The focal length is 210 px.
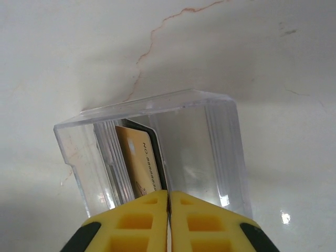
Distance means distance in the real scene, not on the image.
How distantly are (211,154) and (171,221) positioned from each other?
83 millimetres

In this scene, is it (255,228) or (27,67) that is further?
(27,67)

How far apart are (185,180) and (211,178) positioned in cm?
1.9

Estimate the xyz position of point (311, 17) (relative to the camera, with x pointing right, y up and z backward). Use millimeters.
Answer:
(77, 58, -109)

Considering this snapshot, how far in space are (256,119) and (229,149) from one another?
26mm

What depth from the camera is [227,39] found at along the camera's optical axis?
0.12 metres

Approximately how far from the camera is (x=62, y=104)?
16.7cm

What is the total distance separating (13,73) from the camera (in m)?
0.17

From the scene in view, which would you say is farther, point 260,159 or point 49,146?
point 49,146

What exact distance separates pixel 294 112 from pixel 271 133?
0.02m

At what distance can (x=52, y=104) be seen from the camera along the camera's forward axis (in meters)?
0.17

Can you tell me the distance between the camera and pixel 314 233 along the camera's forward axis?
0.14m

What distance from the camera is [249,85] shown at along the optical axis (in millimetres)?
125

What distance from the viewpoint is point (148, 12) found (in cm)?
13.1

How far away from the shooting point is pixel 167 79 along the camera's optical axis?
0.453 feet

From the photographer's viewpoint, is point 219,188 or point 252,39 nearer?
point 252,39

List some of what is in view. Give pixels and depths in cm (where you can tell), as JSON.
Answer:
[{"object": "clear plastic box", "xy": [223, 152]}, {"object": "credit card", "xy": [137, 163], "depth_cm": 12.0}, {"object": "pale marbled worktop", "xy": [79, 52], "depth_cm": 15.1}]

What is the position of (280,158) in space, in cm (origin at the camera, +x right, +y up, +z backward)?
(7.2, -2.1, -13.1)
